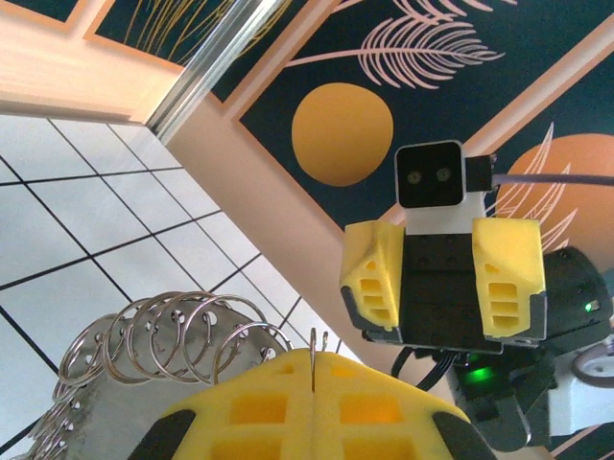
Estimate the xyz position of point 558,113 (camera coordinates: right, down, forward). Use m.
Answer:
(0.391, -0.183, 0.579)

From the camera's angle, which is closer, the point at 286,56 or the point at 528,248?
the point at 528,248

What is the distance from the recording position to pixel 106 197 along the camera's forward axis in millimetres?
450

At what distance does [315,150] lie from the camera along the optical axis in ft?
2.24

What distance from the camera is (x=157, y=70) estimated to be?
0.61 m

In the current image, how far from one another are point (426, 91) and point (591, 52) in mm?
234

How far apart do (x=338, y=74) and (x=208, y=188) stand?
1.054 ft

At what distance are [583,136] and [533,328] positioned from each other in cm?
56.2

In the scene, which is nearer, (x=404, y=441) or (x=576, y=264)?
(x=404, y=441)

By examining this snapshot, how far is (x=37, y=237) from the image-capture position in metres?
0.34

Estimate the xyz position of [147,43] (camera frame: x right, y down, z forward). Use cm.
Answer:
(-22.8, -27.3, 54.3)

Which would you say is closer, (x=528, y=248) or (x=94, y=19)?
(x=528, y=248)

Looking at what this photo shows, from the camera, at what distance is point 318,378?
0.08 meters

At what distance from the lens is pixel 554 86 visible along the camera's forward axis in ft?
1.88

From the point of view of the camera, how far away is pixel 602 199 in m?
0.59

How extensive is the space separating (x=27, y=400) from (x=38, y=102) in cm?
39.0

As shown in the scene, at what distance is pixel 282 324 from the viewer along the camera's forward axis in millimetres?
547

